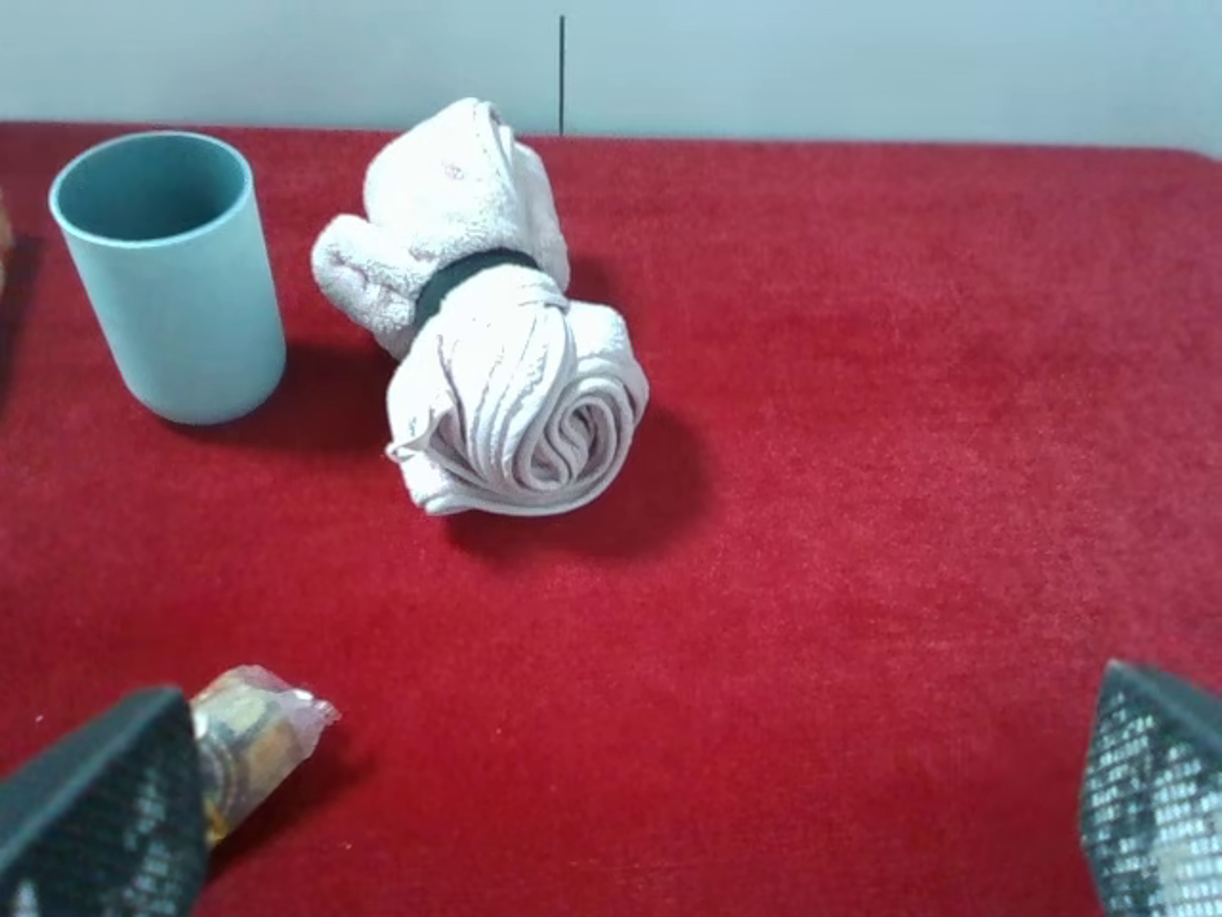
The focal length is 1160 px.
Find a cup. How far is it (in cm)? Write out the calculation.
Location: (155, 209)
Endpoints: (128, 134), (243, 413)
Apparent size = sqrt((243 - 128)^2 + (413 - 134)^2) = 302 px
Real size ≈ 12.0 cm
Depth = focal length * real size / apparent size = 1160 * 12.0 / 302 = 46.1 cm
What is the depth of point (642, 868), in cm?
39.2
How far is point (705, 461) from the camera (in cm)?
51.1
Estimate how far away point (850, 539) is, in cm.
48.7
